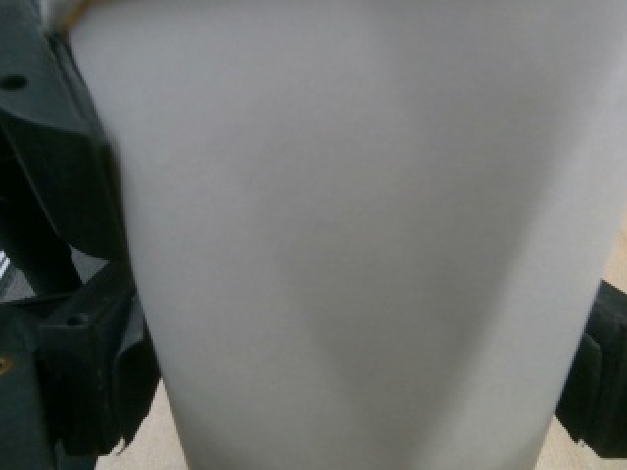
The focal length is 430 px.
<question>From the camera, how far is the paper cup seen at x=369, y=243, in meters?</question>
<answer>0.052 meters.</answer>
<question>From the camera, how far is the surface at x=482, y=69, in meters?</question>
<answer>0.046 meters.</answer>
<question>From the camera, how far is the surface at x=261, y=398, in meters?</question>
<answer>0.062 meters.</answer>
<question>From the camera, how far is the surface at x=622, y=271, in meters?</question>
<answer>0.215 meters.</answer>
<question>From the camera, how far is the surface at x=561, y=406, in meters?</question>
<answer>0.079 meters.</answer>
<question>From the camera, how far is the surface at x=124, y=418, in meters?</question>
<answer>0.069 meters.</answer>
